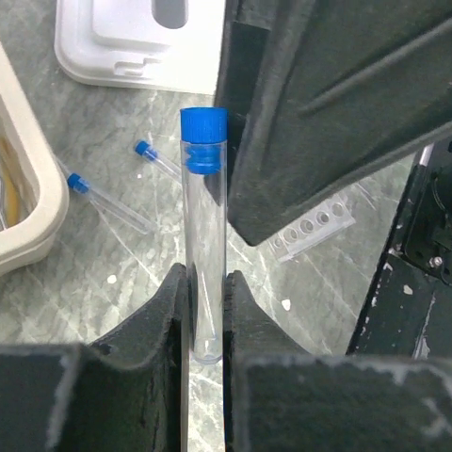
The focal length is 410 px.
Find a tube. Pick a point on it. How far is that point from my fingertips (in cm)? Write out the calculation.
Where the fingertips would meet: at (212, 276), depth ≈ 14.9 cm
Tube: at (204, 120), depth ≈ 10.4 cm
Forward = object depth - fingertip depth = 10.4 - 14.9 = -4.5 cm
Right of the fingertips ≈ 0.0 cm
Down from the fingertips ≈ -4.5 cm
Distance = sqrt(forward^2 + right^2 + down^2) = sqrt((-4.5)^2 + 0.0^2 + (-4.5)^2) = 6.4 cm
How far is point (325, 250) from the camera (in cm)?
40.6
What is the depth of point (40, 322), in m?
0.33
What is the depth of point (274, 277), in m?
0.39
